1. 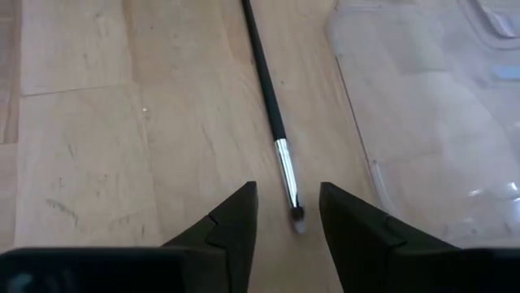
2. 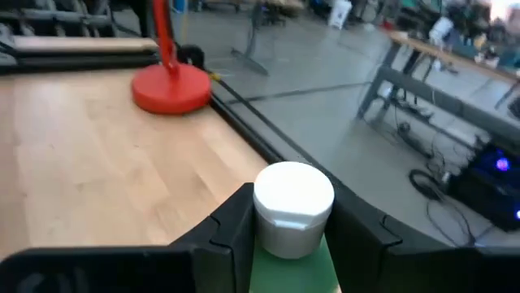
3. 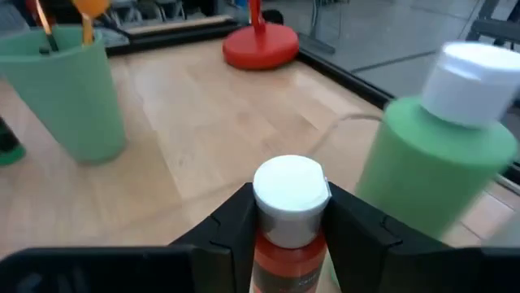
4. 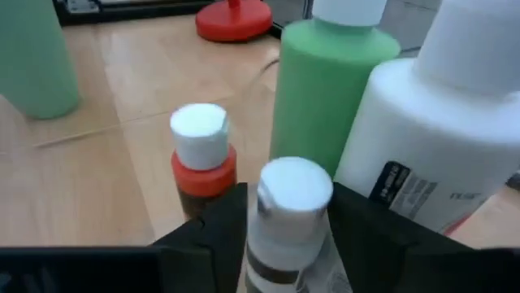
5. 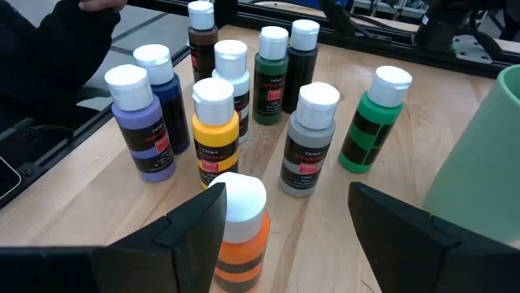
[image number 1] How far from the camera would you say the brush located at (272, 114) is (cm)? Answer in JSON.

{"answer_cm": 12.0}

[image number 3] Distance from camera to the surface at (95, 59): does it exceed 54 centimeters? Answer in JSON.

{"answer": false}

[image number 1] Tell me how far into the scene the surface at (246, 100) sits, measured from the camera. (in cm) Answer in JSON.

{"answer_cm": 12.3}

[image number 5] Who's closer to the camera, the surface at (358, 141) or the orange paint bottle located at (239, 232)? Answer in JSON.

{"answer": "orange paint bottle located at (239, 232)"}

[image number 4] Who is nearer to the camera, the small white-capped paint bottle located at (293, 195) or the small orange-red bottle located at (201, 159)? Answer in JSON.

{"answer": "small white-capped paint bottle"}

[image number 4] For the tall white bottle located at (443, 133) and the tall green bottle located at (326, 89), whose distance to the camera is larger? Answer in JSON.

{"answer": "tall green bottle"}

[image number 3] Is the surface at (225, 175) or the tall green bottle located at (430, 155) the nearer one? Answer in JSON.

{"answer": "tall green bottle located at (430, 155)"}

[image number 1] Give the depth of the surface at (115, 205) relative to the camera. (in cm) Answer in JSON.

{"answer_cm": 9.8}

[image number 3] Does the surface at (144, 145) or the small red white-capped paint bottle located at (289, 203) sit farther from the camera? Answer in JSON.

{"answer": "surface at (144, 145)"}

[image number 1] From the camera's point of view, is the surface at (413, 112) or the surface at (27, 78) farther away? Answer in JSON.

{"answer": "surface at (413, 112)"}

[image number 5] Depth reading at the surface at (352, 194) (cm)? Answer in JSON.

{"answer_cm": 10.3}

